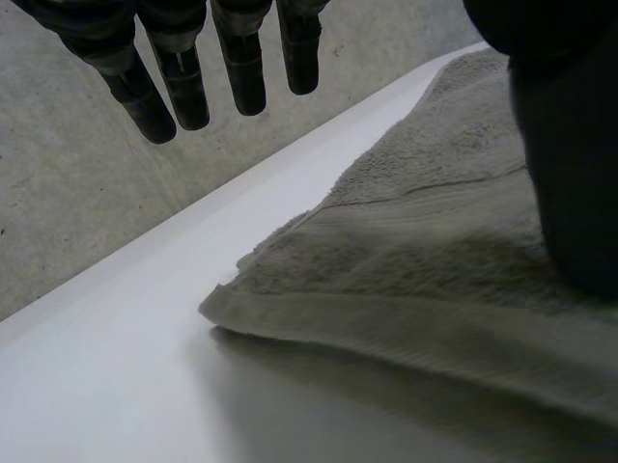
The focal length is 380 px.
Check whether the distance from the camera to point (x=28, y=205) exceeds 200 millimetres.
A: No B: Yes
B
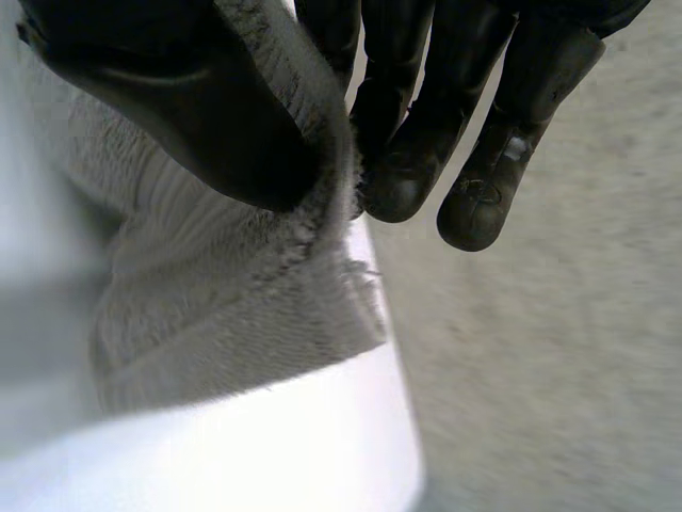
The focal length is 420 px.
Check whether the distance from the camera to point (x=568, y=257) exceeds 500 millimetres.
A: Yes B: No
A
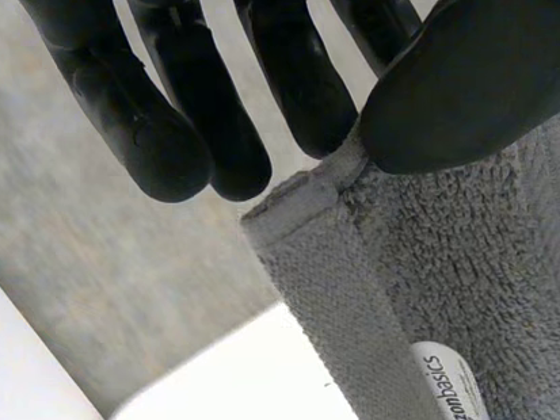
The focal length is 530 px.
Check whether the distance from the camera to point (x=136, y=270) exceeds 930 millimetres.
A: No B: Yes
A
